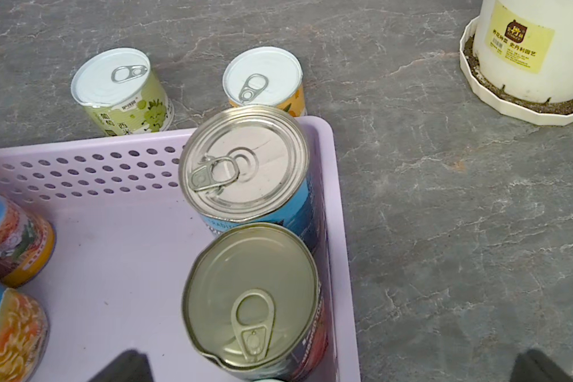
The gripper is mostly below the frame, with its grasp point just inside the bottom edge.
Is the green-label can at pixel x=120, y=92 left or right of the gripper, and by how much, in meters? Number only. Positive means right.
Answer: -0.199
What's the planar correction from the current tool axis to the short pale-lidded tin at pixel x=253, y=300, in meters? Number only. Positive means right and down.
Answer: [-0.041, 0.070]
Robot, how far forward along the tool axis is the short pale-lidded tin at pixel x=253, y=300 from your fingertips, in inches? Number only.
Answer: 3.6
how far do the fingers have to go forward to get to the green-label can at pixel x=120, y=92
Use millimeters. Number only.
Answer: 288
